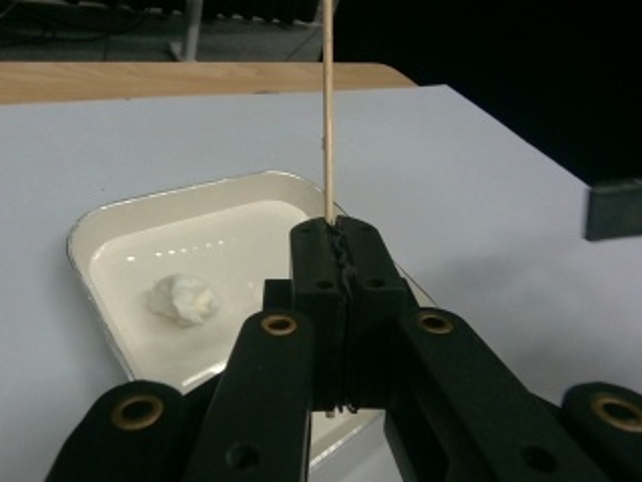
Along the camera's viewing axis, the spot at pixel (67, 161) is 245 mm out.
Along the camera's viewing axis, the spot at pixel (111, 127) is 280 mm out.
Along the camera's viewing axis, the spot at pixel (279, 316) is 74 mm out.
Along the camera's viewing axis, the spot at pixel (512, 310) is 283 mm out.
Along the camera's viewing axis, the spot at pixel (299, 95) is 403 mm out.
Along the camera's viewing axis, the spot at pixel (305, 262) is 87 mm out.
